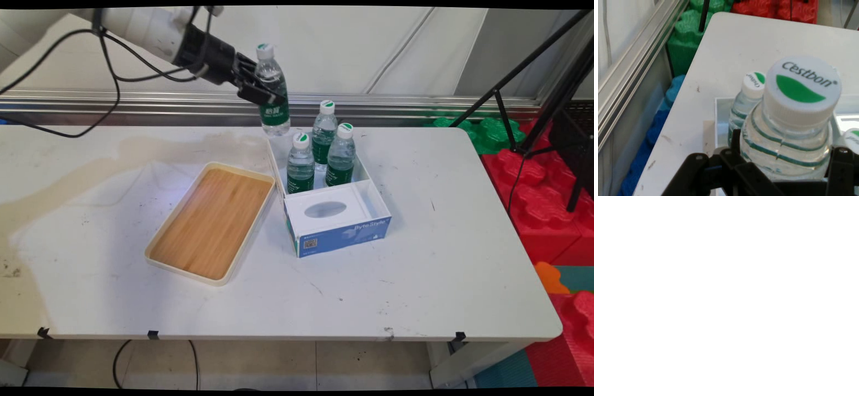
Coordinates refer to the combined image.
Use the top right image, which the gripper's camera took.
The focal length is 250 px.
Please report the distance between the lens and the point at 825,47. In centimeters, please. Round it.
62 cm

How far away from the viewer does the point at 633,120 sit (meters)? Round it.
0.77 m

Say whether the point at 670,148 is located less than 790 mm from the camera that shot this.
yes

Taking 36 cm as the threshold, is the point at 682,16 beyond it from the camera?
yes

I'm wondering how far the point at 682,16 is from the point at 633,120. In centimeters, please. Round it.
35 cm

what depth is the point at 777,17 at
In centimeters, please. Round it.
80 cm

